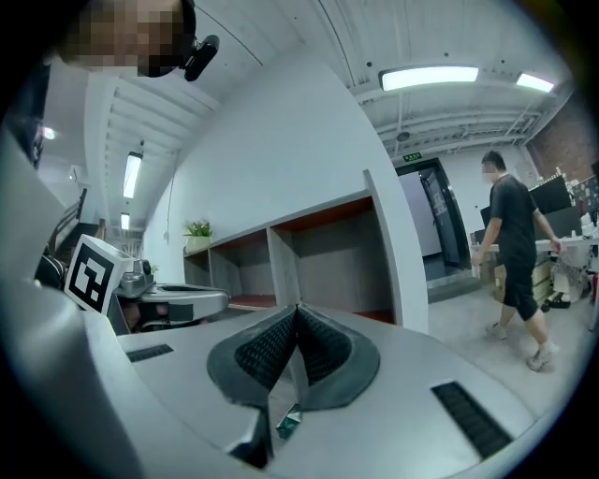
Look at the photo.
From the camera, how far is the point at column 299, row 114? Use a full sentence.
The range from the camera to the point at column 299, row 114 is 50.0 centimetres.
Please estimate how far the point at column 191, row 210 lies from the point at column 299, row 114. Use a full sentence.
The estimated distance from the point at column 299, row 114 to the point at column 191, row 210 is 95.9 centimetres.
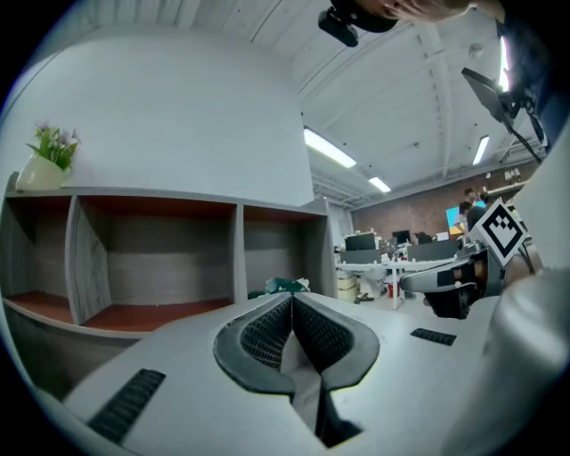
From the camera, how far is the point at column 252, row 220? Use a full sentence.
The range from the camera to the point at column 252, row 220 is 36.5 centimetres.
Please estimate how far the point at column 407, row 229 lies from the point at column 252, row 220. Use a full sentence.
The estimated distance from the point at column 252, row 220 to the point at column 407, row 229 is 484.6 centimetres.
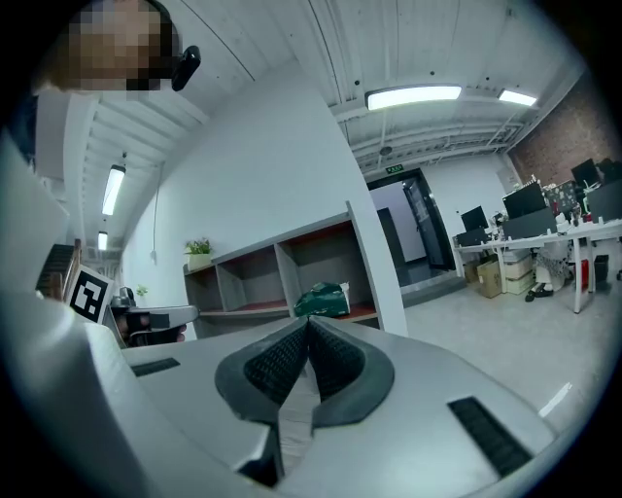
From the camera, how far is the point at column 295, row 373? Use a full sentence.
The range from the camera to the point at column 295, row 373 is 8.5 centimetres.
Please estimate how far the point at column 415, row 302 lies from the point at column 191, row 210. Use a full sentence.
The estimated distance from the point at column 191, row 210 to the point at column 415, row 302 is 344.0 centimetres.
